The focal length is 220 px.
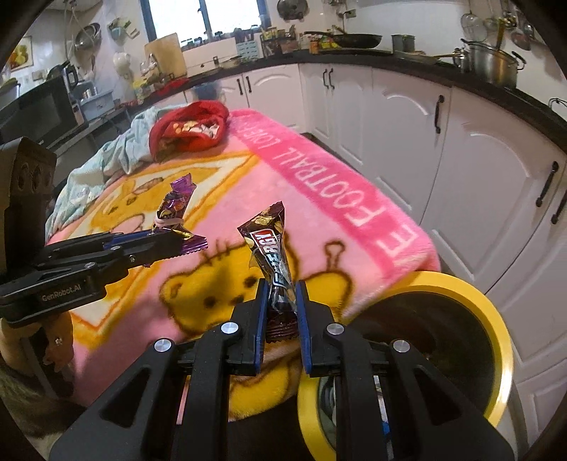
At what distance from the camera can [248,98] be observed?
4.326 ft

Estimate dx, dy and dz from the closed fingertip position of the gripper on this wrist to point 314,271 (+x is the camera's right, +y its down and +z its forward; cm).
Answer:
(3.1, 0.1, 7.9)

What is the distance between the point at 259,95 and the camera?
4.347 feet

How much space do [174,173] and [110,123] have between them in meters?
0.948

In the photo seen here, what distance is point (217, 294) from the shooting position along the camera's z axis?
204 millimetres

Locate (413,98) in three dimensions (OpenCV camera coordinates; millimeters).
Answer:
(446, -454, 532)

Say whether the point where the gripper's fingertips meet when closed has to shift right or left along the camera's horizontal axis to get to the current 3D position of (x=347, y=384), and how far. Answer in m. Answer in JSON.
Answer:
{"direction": "right", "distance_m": 0.018}

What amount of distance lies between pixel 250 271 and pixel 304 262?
56mm

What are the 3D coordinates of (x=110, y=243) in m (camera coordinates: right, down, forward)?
(-0.138, 0.009, 0.134)

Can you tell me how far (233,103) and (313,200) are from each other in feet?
4.585

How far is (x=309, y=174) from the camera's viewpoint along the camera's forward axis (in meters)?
0.331

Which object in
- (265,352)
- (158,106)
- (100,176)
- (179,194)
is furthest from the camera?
(158,106)

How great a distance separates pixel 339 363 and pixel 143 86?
2.184 meters

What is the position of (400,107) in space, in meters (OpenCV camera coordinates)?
(0.438, -0.460, 0.613)

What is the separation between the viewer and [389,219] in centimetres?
24.1

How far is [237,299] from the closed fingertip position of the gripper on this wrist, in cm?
8.6

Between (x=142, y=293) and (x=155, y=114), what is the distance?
21.51 inches

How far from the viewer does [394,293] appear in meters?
0.237

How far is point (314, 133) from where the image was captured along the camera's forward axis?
5.073 feet

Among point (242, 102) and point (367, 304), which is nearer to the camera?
point (367, 304)

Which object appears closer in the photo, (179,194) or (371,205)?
(179,194)

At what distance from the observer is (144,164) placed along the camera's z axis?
0.524 m

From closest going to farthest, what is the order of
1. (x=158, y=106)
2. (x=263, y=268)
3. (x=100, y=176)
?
(x=263, y=268), (x=100, y=176), (x=158, y=106)

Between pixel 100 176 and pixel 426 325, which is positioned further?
pixel 100 176

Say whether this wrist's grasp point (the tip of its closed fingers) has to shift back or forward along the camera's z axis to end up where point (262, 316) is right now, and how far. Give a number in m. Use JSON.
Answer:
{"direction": "back", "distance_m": 0.041}

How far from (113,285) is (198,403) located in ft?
0.930

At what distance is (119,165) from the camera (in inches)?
19.11
